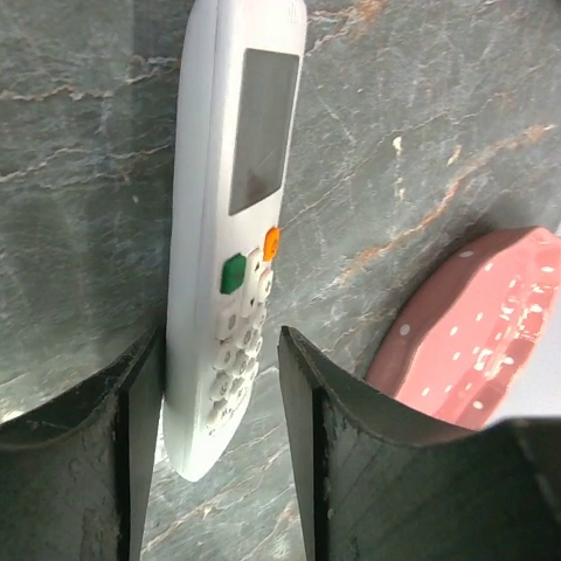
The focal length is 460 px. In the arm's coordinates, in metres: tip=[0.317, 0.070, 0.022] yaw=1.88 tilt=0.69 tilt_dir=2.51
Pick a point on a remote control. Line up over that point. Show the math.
Remote control: pixel (244, 46)
Spot straight below the gripper: (218, 337)
Gap right in the picture: about -0.002 m
Gap up in the picture: about 0.085 m
Picture right, in the arm's axes = (cos(yaw), sin(yaw)) = (cos(1.88), sin(1.88)) = (-0.304, 0.953)
Picture up, in the arm's axes = (-sin(yaw), cos(yaw)) = (-0.953, -0.304)
Move = gap right * picture right + gap up * picture up = -0.002 * (-0.304, 0.953) + 0.085 * (-0.953, -0.304) = (-0.080, -0.028) m
Goal = tip + move = (0.317, 0.070) + (-0.080, -0.028) = (0.237, 0.042) m
Distance to move = sqrt((-0.080)^2 + (-0.028)^2) = 0.085 m
Lined up already (within 0.02 m)? 0.085 >= 0.02, so no
